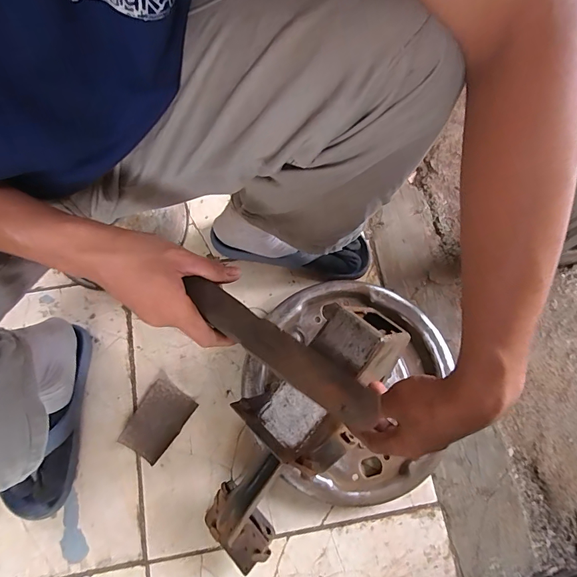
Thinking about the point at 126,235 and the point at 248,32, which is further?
the point at 126,235

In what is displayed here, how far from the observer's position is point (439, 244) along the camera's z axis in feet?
2.254

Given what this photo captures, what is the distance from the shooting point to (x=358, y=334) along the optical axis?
358mm

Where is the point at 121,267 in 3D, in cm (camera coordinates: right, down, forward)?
(-13.7, -1.7, 31.6)

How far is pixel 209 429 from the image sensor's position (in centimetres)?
56.9

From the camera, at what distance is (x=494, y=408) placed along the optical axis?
0.899 ft

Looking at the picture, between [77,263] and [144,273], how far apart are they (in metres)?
0.056

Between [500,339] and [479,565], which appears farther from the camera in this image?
[479,565]

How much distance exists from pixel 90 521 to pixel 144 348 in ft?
0.792

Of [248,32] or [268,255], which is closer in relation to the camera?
[248,32]

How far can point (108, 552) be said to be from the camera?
1.695ft

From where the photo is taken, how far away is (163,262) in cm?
32.5

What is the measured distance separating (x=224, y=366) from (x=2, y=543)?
0.370 metres

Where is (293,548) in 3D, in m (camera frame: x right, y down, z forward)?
(0.005, 0.347, 0.525)

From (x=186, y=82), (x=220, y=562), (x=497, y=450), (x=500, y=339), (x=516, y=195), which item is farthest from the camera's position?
(x=497, y=450)

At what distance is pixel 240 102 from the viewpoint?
26.8cm

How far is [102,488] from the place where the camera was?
541 mm

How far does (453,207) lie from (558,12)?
21.57 inches

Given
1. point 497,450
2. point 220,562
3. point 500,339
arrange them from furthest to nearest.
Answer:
point 497,450 > point 220,562 > point 500,339

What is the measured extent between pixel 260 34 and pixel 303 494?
529 mm

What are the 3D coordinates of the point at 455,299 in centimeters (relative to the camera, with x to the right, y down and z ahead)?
(27.1, 1.8, 65.0)

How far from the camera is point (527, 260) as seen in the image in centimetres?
23.9

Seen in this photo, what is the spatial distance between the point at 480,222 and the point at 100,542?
0.599 m
